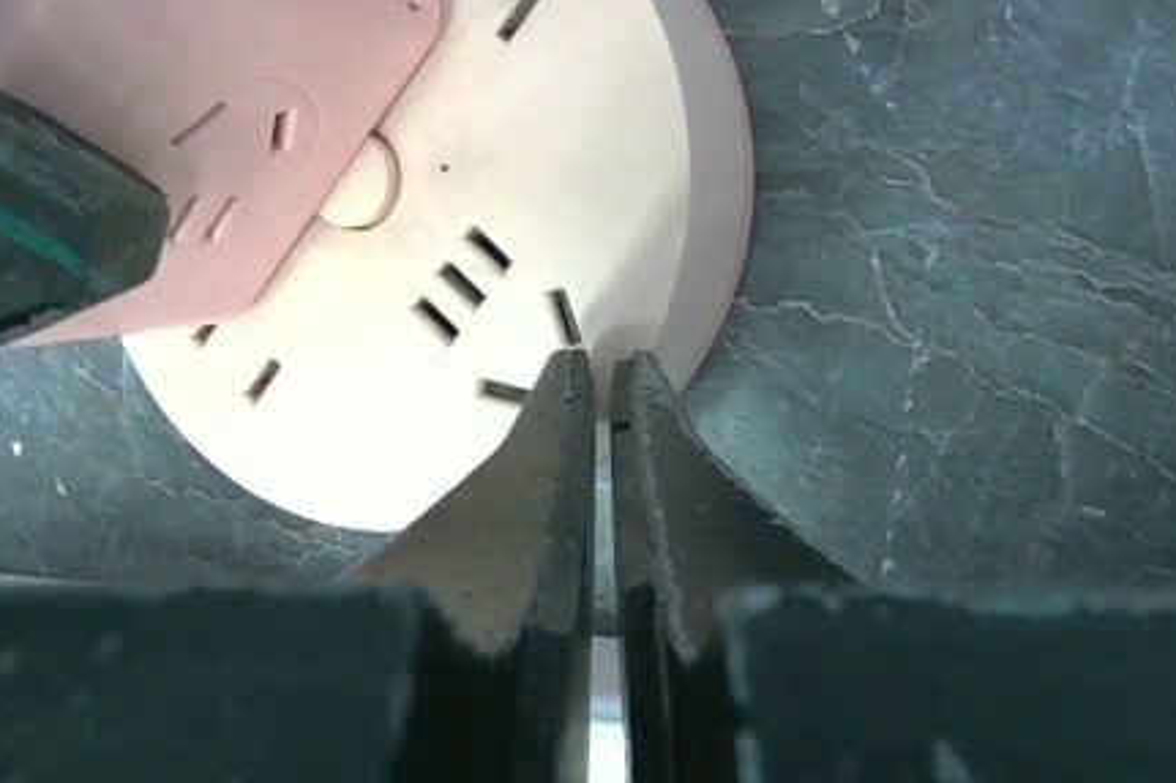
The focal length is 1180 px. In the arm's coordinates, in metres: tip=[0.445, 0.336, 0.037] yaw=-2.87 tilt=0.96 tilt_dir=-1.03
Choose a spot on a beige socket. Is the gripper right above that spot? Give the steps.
Beige socket: at (555, 235)
Where the gripper would land: (682, 356)
Error right in the image ≈ -0.006 m
Error up in the image ≈ 0.017 m
Image right, in the arm's axes = (cos(yaw), sin(yaw)) = (cos(-2.87), sin(-2.87)) = (-0.963, -0.268)
Image up, in the arm's axes = (-sin(yaw), cos(yaw)) = (0.268, -0.963)
Move = error right · image right + error up · image up = -0.006 · (-0.963, -0.268) + 0.017 · (0.268, -0.963) = (0.010, -0.015) m
Goal = tip + move = (0.445, 0.336) + (0.010, -0.015) = (0.455, 0.321) m
Distance to move = √(0.010² + (-0.015)²) = 0.018 m
Lined up (within 0.02 m)? 0.018 < 0.02, so yes
